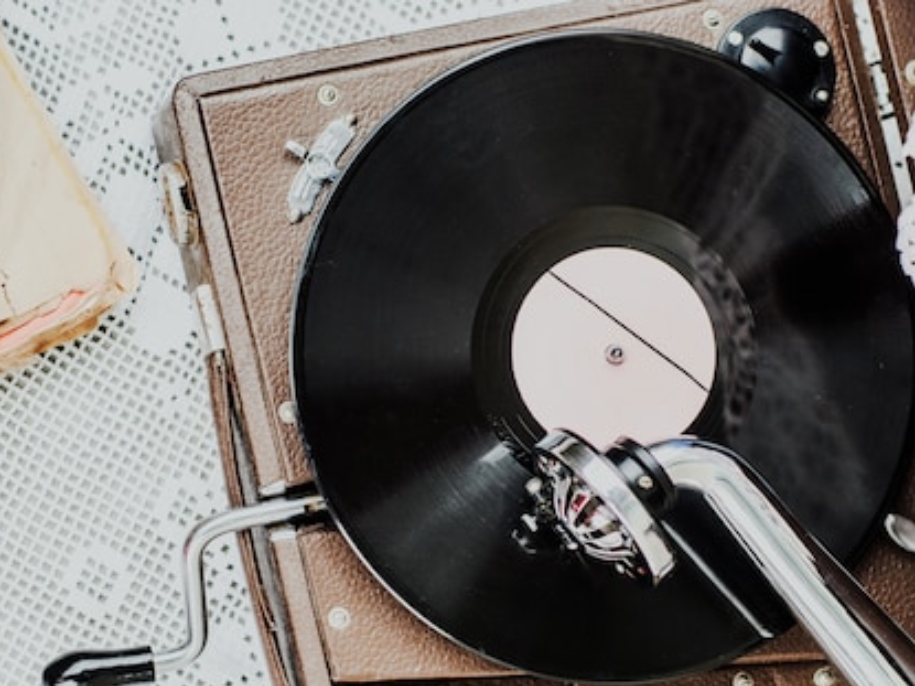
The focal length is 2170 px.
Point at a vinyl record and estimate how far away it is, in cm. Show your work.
Location: (598, 336)
Endpoints: (369, 565), (819, 124)
Size in the image = sqrt((819 - 369)^2 + (565 - 124)^2) = 630 px
Actual size: about 25.5 cm
Distance = focal length * actual size / size in the image = 2170 * 25.5 / 630 = 87.8 cm
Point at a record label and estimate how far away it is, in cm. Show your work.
Location: (614, 347)
Endpoints: (517, 316), (713, 382)
Size in the image = sqrt((713 - 517)^2 + (382 - 316)^2) = 207 px
Actual size: about 8.6 cm
Distance = focal length * actual size / size in the image = 2170 * 8.6 / 207 = 90.2 cm
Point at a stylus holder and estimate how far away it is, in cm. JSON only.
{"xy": [887, 673], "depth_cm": 75.8}
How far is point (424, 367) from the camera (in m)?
0.87
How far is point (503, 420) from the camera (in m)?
0.89
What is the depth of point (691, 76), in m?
0.88
